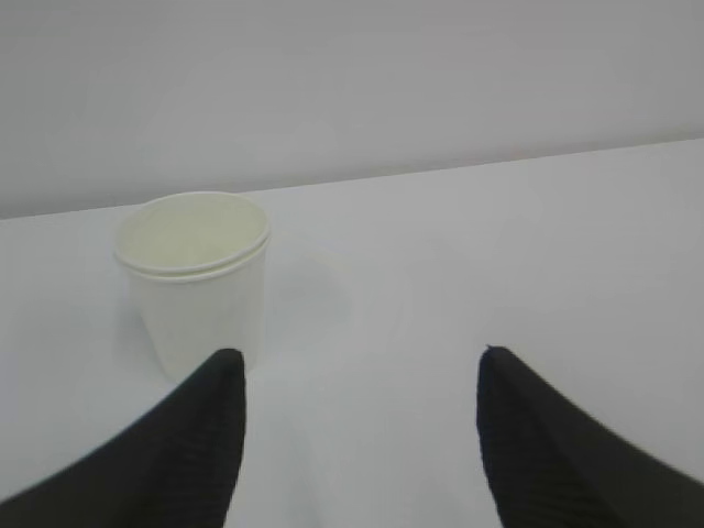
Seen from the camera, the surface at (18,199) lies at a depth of 445 mm.
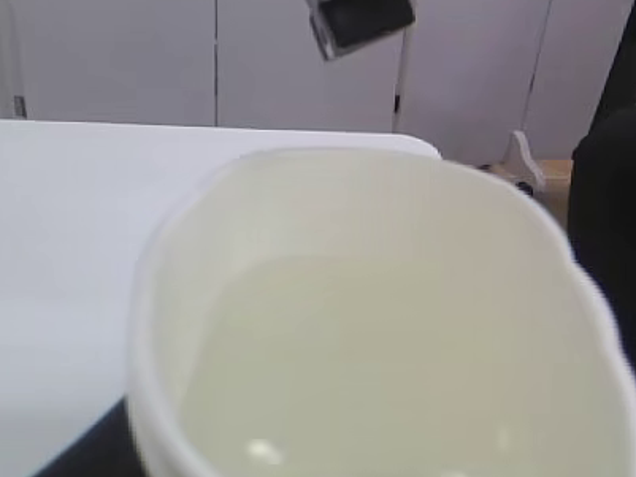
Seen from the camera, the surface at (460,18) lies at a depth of 1633 mm.
